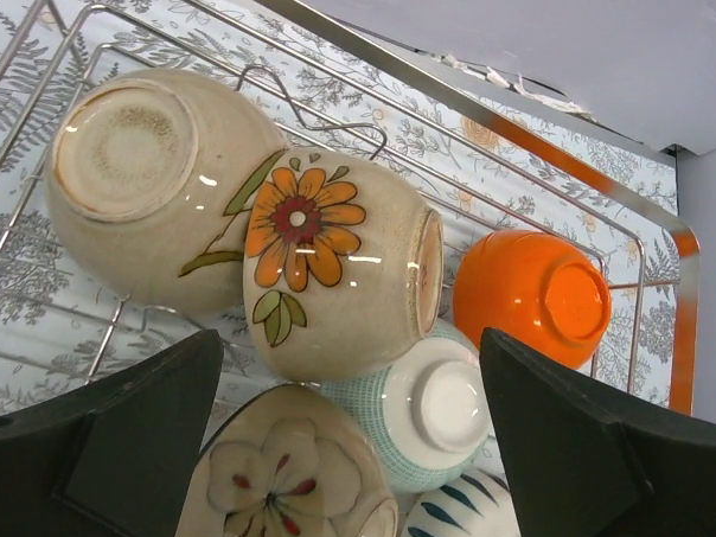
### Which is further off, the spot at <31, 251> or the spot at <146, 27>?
The spot at <146, 27>

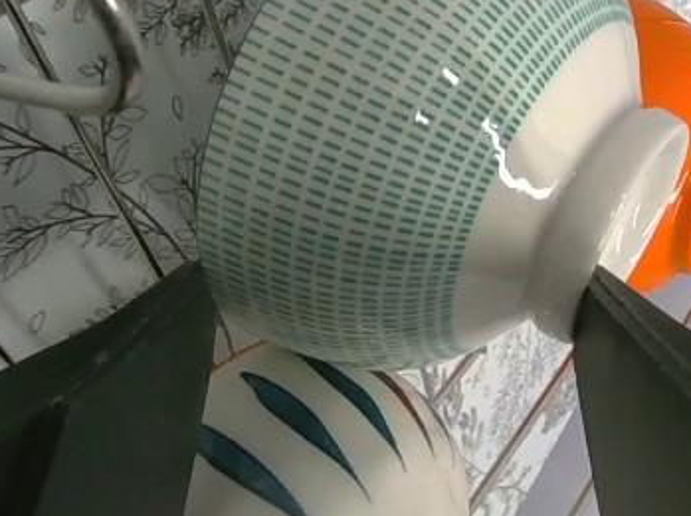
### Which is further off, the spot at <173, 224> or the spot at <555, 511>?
The spot at <555, 511>

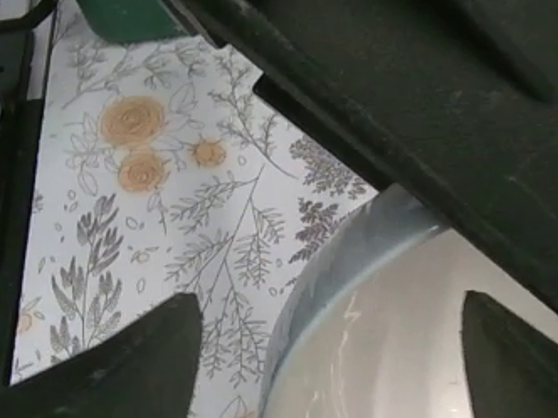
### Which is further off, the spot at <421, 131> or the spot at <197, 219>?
The spot at <197, 219>

